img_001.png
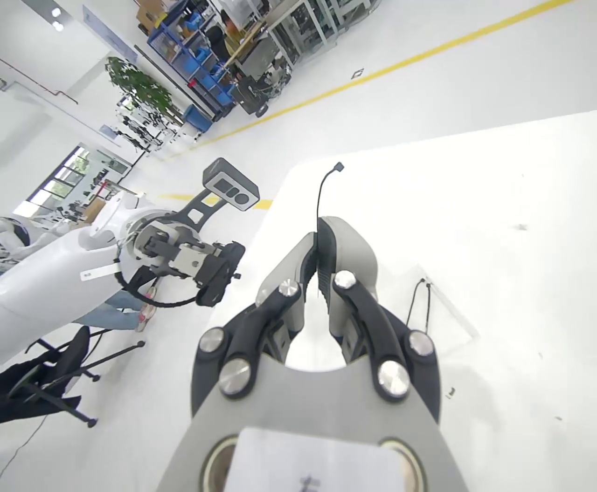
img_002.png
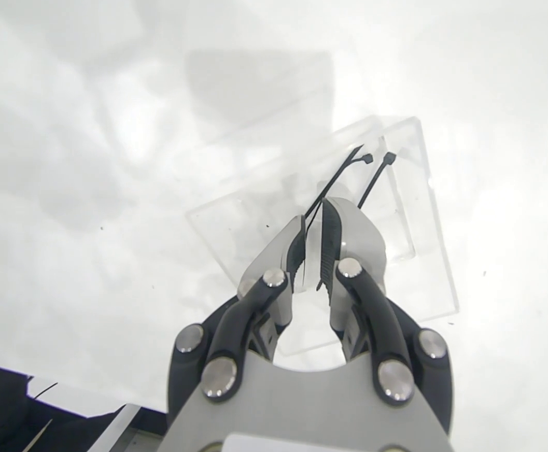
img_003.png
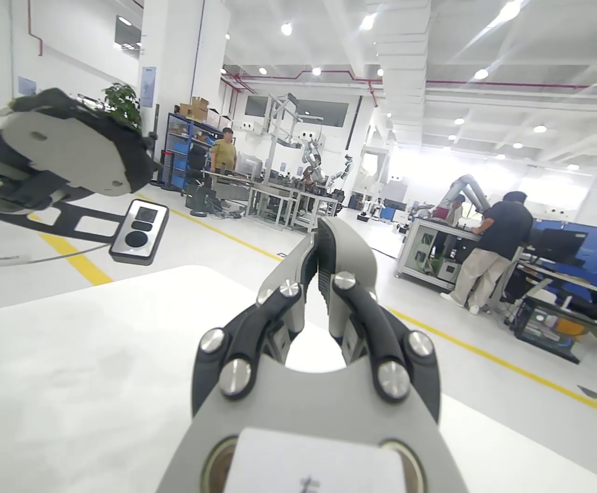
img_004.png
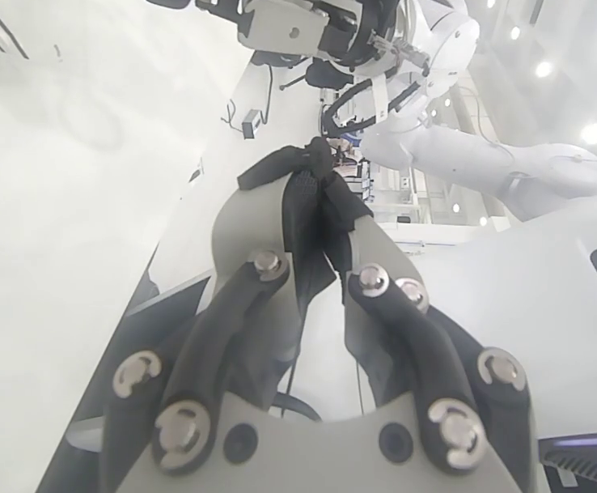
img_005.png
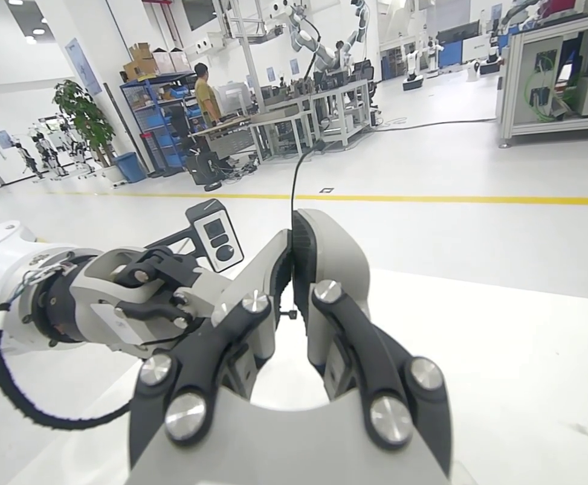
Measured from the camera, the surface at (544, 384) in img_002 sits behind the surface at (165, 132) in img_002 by 4.4 cm.
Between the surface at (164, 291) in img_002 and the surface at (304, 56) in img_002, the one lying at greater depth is the surface at (164, 291) in img_002.
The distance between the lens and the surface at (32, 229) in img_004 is 26.3 cm.
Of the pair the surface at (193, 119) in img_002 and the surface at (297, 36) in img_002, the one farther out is the surface at (193, 119) in img_002.
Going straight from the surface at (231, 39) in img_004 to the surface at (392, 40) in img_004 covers 40.6 cm.
